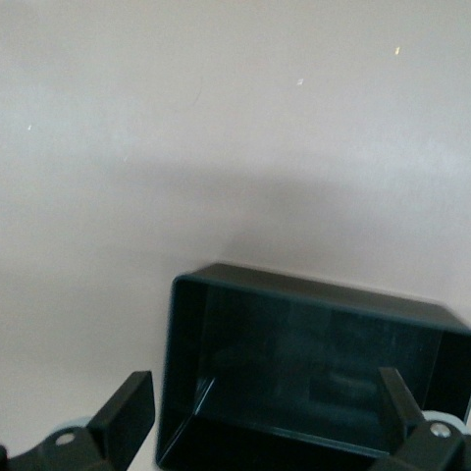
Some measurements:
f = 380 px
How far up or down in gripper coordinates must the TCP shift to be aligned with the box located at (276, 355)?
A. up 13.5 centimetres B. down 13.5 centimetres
B
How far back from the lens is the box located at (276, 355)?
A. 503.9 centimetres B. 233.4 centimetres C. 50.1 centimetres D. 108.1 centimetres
C
